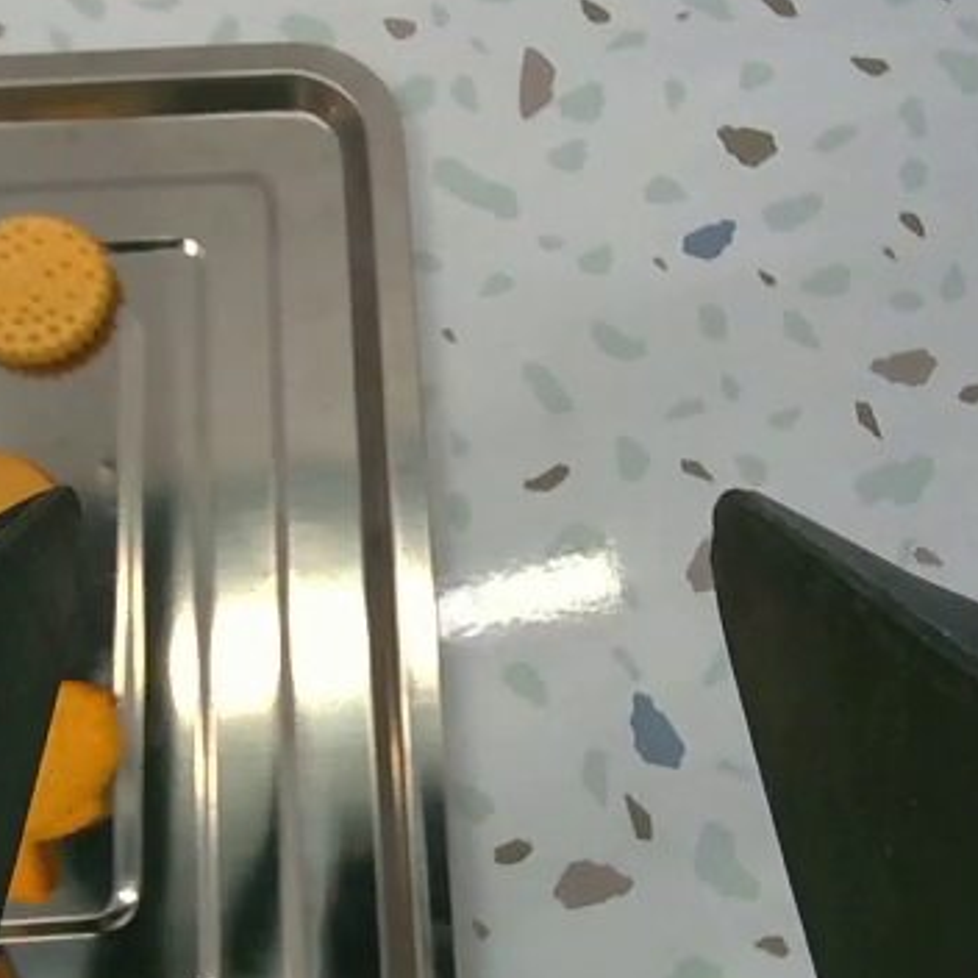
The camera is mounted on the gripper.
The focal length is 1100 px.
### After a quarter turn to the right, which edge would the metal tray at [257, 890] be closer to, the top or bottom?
top

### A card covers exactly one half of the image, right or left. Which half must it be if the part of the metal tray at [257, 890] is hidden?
left

